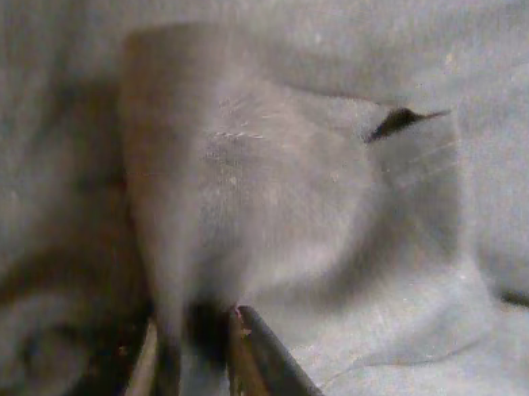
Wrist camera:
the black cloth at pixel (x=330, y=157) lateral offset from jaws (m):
right 0.06
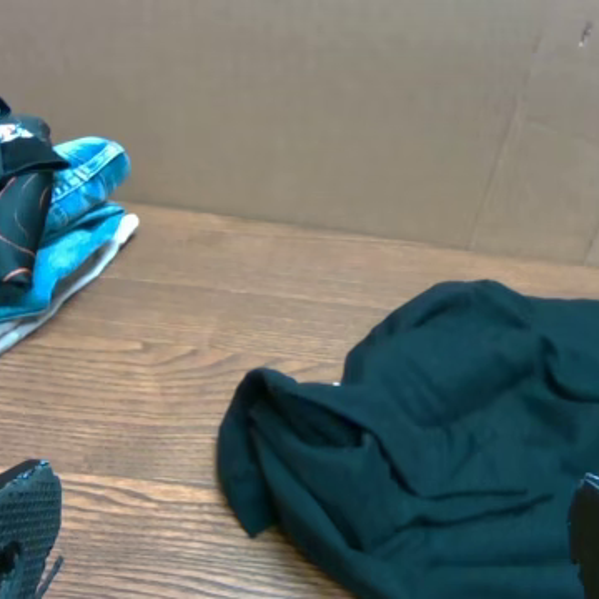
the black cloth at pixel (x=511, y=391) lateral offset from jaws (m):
right 0.14
